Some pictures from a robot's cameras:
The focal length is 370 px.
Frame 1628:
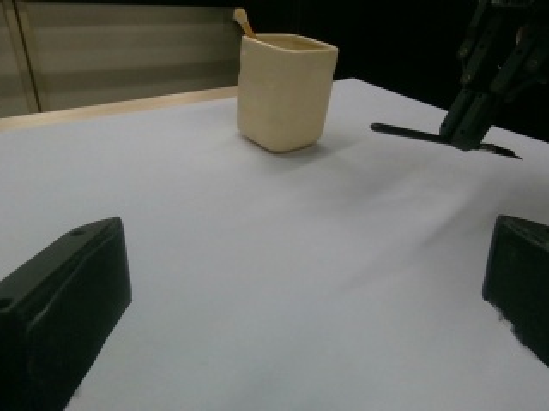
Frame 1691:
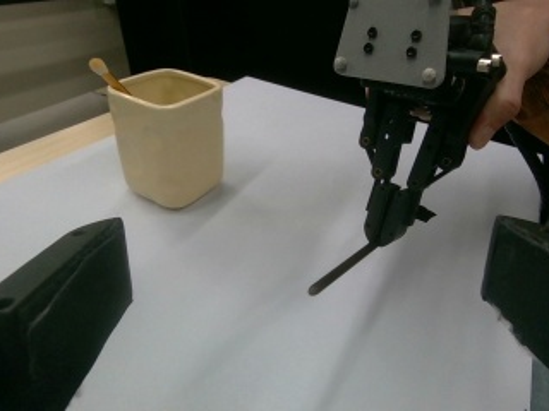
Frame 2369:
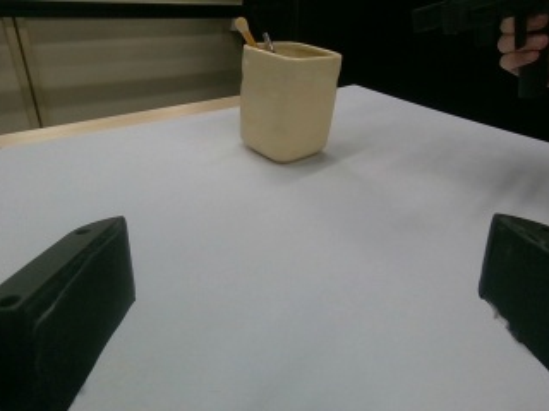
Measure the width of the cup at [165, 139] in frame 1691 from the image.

9.7 centimeters

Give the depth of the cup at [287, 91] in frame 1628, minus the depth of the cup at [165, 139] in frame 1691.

5.2 centimeters

